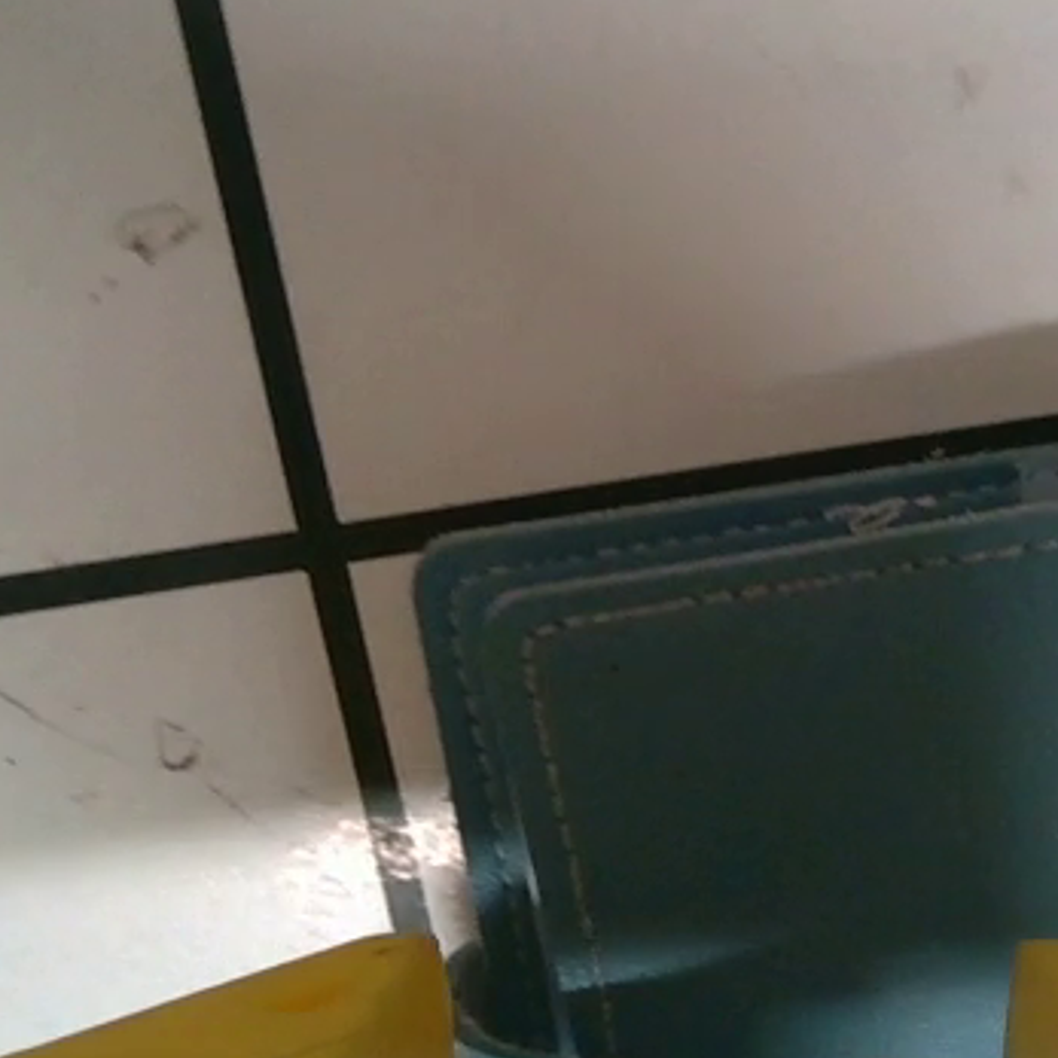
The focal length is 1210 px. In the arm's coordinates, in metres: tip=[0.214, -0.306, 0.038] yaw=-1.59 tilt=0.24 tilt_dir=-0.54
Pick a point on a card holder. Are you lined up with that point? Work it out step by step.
Card holder: pixel (809, 745)
Where the gripper would land: (714, 928)
Error right in the picture ~ 0.008 m
Error up in the picture ~ 0.016 m
Picture right, in the arm's axes = (cos(yaw), sin(yaw)) = (cos(-1.59), sin(-1.59)) = (-0.019, -1.000)
Picture up, in the arm's axes = (-sin(yaw), cos(yaw)) = (1.000, -0.019)
Move = error right * picture right + error up * picture up = 0.008 * (-0.019, -1.000) + 0.016 * (1.000, -0.019) = (0.016, -0.008) m
Goal = tip + move = (0.214, -0.306) + (0.016, -0.008) = (0.230, -0.314) m
Distance to move = sqrt(0.016**2 + (-0.008)**2) = 0.018 m
Lined up (within 0.02 m)? 0.018 < 0.02, so yes
